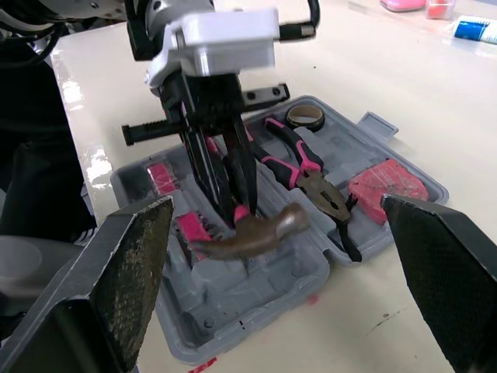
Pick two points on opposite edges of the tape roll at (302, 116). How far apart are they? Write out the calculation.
Real size ≈ 4.3 cm
Edges: (286, 114), (324, 120)
Apparent size = √((324 − 286)² + (120 − 114)²) = 38 px
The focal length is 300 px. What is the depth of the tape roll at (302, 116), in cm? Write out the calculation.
Distance = focal length × real size / apparent size = 300 × 4.3 / 38 = 33.9 cm
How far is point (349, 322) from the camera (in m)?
0.21
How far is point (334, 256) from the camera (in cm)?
22.5
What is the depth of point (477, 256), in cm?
6.2
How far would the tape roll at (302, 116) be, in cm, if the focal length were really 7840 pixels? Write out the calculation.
Distance = focal length × real size / apparent size = 7840 × 4.3 / 38 = 887.2 cm
